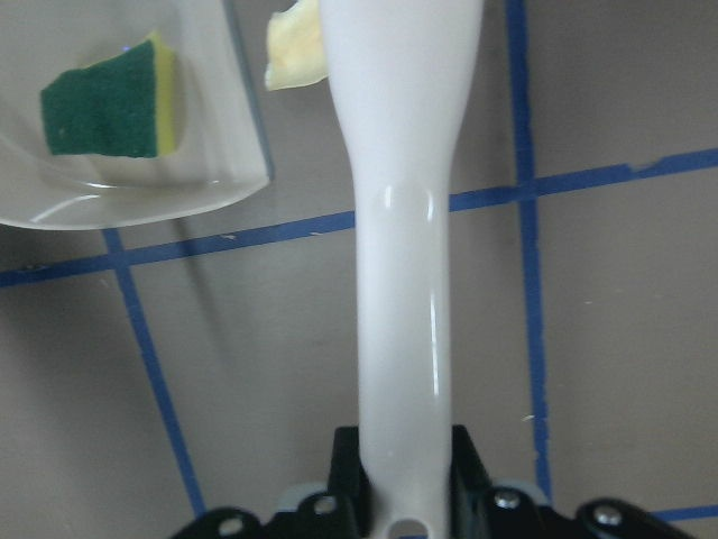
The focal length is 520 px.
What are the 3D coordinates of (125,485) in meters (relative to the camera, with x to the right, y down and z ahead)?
(-0.166, 0.151, 0.367)

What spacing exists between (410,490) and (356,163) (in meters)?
0.081

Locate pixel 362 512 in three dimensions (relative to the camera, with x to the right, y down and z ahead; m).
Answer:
(0.001, 0.058, 0.125)

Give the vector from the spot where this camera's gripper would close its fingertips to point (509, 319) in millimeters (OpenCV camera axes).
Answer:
(77, -29, 151)

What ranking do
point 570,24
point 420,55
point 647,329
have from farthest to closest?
1. point 647,329
2. point 570,24
3. point 420,55

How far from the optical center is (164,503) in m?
0.371

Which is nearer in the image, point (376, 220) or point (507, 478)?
point (376, 220)

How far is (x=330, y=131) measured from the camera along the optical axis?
0.282m

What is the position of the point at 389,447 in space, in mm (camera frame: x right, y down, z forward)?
(7, 43, 127)

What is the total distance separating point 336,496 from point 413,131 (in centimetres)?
8.5

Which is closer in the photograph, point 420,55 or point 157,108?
point 420,55

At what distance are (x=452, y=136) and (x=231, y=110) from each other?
7.29 inches

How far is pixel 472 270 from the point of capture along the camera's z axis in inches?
11.93

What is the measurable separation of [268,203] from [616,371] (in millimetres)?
233

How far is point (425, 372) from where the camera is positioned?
12.6cm

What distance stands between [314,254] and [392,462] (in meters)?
0.189

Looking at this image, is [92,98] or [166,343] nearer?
[92,98]

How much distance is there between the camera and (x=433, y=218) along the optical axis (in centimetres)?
12.6

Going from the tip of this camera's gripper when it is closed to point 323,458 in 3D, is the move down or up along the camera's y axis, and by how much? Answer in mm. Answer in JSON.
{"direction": "down", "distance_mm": 68}

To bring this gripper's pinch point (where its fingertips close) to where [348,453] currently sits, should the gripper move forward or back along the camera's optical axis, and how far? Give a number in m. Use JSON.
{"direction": "back", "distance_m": 0.021}

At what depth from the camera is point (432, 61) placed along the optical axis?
0.392ft

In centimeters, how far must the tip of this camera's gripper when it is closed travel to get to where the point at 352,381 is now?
17.2

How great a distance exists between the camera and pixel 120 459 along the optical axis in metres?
0.360

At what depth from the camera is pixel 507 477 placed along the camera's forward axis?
348 millimetres

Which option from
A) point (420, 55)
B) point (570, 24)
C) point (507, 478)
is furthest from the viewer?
point (507, 478)

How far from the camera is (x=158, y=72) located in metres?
0.266

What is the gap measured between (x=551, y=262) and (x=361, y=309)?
0.658 feet
